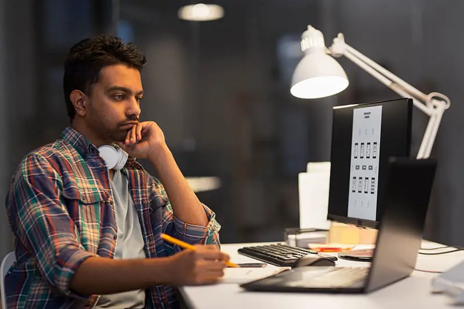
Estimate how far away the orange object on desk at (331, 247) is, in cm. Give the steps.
Endpoints: (308, 247), (352, 248)
Actual size ≈ 13.6 cm
Size in pixels = √((352 - 308)² + (248 - 247)²) = 44 px
Focal length ≈ 580 px
Distance = focal length × actual size / size in pixels = 580 × 13.6 / 44 = 179.3 cm
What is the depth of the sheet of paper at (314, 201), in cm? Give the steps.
Endpoints: (313, 172), (314, 228)
Actual size ≈ 20.2 cm
Size in pixels = √((314 - 313)² + (228 - 172)²) = 56 px
Distance = focal length × actual size / size in pixels = 580 × 20.2 / 56 = 209.2 cm
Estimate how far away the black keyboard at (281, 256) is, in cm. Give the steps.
Endpoints: (237, 250), (337, 259)
Actual size ≈ 28.3 cm
Size in pixels = √((337 - 237)² + (259 - 250)²) = 100 px
Distance = focal length × actual size / size in pixels = 580 × 28.3 / 100 = 164.1 cm
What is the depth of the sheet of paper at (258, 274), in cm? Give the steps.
Endpoints: (224, 272), (289, 268)
Actual size ≈ 15.3 cm
Size in pixels = √((289 - 224)² + (272 - 268)²) = 65 px
Distance = focal length × actual size / size in pixels = 580 × 15.3 / 65 = 136.5 cm
